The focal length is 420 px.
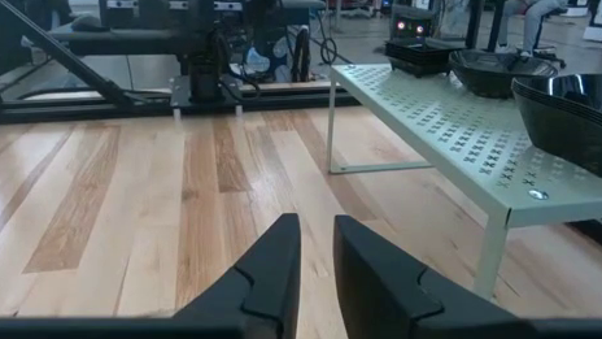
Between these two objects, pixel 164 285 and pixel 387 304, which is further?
pixel 164 285

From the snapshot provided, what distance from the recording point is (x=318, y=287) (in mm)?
356

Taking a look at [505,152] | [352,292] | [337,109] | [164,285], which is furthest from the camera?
[337,109]

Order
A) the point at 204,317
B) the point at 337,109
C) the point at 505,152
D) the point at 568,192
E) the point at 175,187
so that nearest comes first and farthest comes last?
the point at 204,317
the point at 568,192
the point at 505,152
the point at 175,187
the point at 337,109

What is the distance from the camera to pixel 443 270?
0.382 metres

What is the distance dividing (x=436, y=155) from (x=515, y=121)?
0.096 meters

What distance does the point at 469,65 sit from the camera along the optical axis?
389mm

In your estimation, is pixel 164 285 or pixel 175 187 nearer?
pixel 164 285

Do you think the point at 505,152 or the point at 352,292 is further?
the point at 505,152

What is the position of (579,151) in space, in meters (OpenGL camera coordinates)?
(0.160, 0.011, -0.250)

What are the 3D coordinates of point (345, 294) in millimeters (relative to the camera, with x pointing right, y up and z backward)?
(10, -27, -92)

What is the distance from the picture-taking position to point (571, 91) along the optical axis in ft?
0.974

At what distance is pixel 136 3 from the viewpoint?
51.8cm

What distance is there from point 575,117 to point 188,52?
592mm

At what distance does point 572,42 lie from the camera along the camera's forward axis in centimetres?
446.0

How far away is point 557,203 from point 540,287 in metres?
0.184

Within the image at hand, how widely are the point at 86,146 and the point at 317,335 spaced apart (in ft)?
1.521

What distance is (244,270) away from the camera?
0.239 ft

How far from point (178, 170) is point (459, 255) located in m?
0.346

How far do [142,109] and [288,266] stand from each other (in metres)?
0.714

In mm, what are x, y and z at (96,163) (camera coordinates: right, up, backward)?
(-277, 9, -551)

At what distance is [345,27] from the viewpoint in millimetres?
3433

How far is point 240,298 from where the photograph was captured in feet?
0.208
